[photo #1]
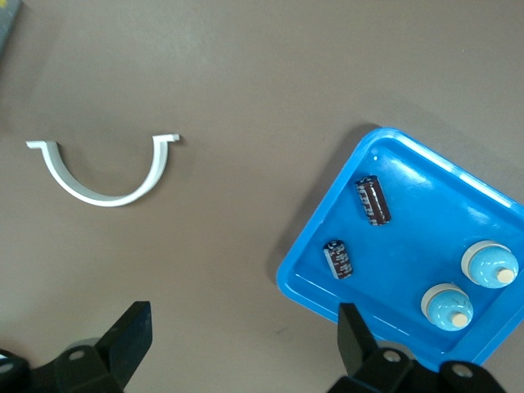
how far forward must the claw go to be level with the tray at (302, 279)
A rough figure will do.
291mm
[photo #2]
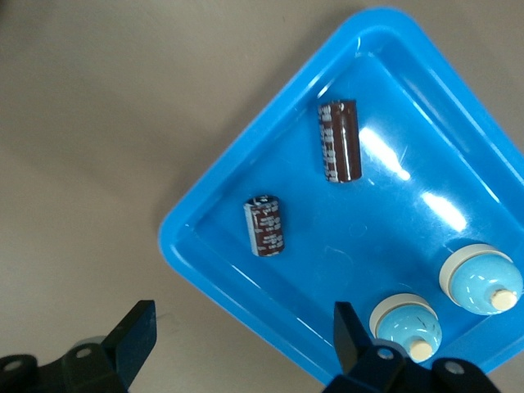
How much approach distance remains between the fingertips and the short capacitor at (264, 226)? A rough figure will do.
102mm
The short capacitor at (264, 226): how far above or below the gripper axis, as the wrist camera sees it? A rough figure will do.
up: 32mm
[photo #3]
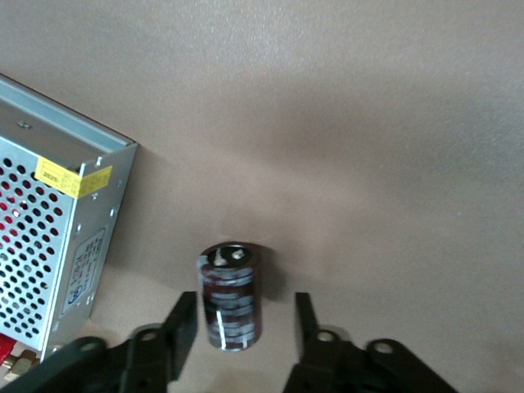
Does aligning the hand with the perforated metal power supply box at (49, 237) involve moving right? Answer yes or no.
no
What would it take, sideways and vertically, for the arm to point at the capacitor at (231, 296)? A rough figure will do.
left: 5mm, up: 20mm
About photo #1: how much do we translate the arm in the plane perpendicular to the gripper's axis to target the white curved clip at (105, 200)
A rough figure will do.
left: 209mm, up: 38mm
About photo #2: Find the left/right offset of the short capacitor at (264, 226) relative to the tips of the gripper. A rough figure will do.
right: 10mm
